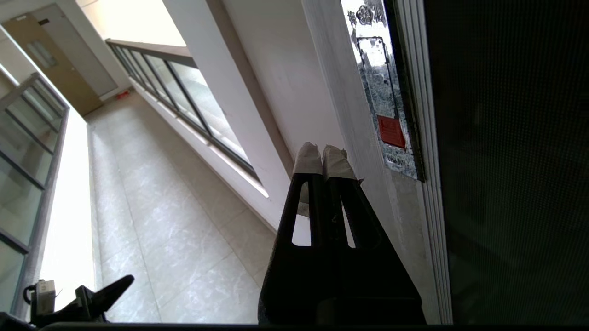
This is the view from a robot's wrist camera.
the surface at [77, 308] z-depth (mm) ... 529
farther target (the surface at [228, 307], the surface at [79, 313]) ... surface at [228, 307]
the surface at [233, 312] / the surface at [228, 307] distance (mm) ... 61
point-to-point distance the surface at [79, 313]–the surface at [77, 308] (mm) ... 11
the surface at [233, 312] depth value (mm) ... 1692
